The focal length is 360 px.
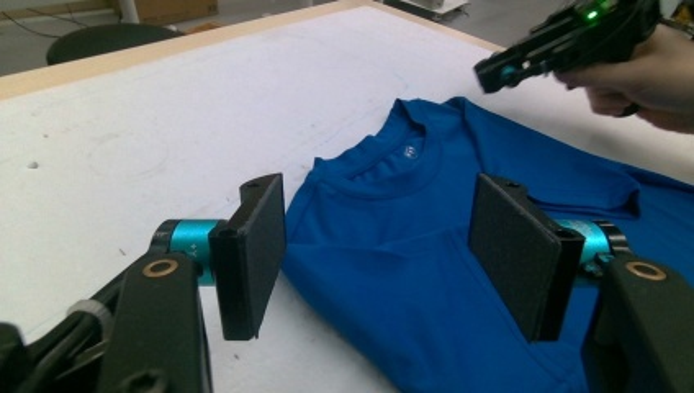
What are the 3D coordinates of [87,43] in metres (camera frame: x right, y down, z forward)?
(-0.620, -0.366, 0.842)

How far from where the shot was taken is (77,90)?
0.967ft

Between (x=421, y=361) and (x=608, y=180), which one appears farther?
(x=608, y=180)

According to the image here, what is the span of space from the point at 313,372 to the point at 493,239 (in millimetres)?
110

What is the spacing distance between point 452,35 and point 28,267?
1.841 ft

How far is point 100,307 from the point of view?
0.207 feet

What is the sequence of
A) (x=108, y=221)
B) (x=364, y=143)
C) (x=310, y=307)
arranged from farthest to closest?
(x=364, y=143) → (x=108, y=221) → (x=310, y=307)

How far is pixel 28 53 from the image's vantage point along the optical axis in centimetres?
158.3

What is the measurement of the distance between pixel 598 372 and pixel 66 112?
0.35 m

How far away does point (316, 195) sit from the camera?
0.764 ft

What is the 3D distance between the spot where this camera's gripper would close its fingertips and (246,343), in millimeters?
104

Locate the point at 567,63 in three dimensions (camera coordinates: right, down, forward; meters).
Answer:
(0.188, -0.114, 0.301)

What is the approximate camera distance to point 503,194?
9.2 cm

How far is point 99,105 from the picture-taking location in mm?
284

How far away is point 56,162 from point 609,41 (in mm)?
425

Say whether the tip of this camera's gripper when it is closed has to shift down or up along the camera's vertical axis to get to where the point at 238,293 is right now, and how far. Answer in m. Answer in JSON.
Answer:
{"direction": "down", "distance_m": 0.018}

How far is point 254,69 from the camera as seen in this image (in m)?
0.37

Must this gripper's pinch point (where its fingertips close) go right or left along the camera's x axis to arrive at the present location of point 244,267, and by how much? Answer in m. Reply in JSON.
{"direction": "left", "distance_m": 0.031}

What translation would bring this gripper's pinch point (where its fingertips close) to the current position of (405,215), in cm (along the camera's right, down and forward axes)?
(2.9, 1.1, 12.6)

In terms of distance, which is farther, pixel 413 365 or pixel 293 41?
pixel 293 41

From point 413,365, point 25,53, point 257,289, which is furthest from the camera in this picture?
point 25,53

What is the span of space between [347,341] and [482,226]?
0.10 m

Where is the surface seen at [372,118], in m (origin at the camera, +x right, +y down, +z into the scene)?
(0.023, -0.072, 0.328)

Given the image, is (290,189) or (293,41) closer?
(290,189)

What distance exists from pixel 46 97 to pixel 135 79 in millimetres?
67

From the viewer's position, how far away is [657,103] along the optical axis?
305mm

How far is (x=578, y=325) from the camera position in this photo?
0.643 feet
